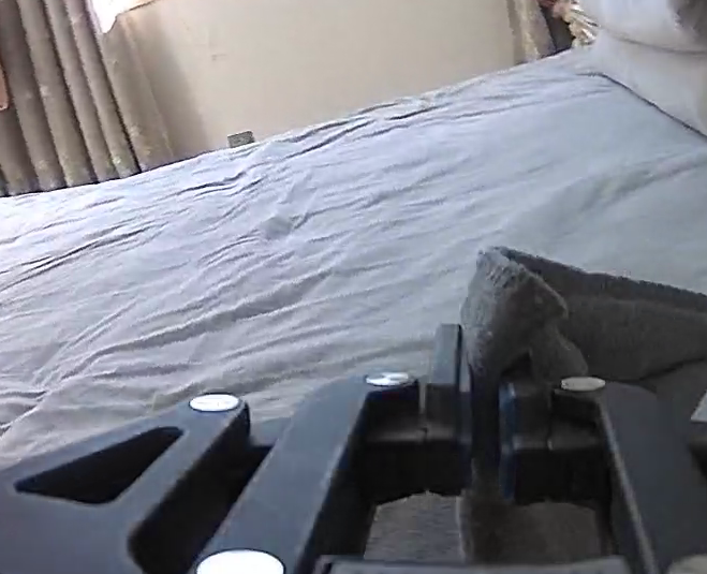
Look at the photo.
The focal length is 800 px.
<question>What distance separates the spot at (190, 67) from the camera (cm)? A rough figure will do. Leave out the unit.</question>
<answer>261</answer>
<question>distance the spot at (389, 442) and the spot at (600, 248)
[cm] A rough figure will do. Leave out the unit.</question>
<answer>49</answer>
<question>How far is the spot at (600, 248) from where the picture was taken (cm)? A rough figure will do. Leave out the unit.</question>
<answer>56</answer>
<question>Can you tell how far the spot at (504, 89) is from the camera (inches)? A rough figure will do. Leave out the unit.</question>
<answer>51</answer>
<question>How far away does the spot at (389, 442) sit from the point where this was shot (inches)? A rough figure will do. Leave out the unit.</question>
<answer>4</answer>
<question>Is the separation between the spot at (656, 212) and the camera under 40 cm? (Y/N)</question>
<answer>N</answer>
